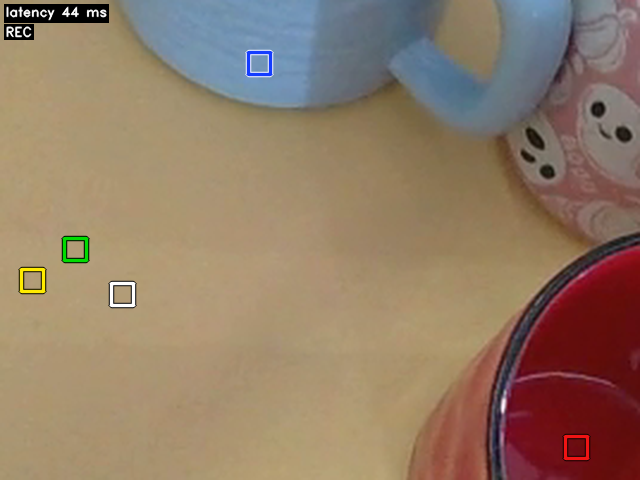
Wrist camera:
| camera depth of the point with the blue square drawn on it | 246 mm |
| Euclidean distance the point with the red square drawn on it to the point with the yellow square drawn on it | 145 mm |
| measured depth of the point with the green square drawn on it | 246 mm |
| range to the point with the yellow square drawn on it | 241 mm |
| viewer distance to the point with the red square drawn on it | 235 mm |
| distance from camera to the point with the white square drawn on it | 243 mm |
